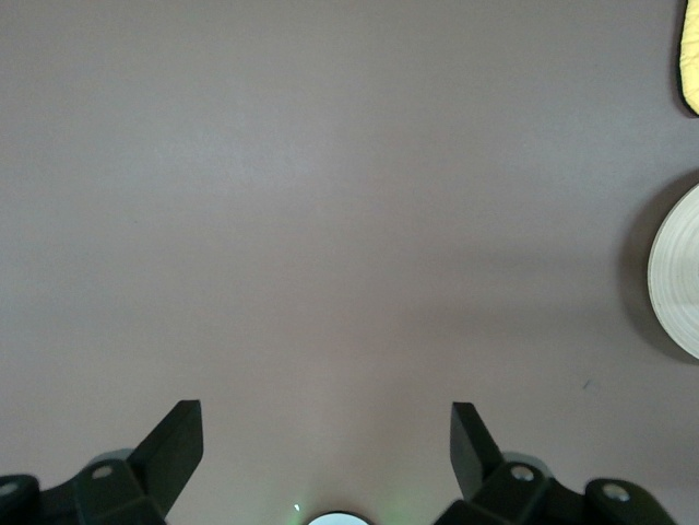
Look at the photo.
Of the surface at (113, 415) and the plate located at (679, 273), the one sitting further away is the surface at (113, 415).
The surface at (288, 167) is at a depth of 24.8 inches.
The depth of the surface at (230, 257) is 26.0 inches.
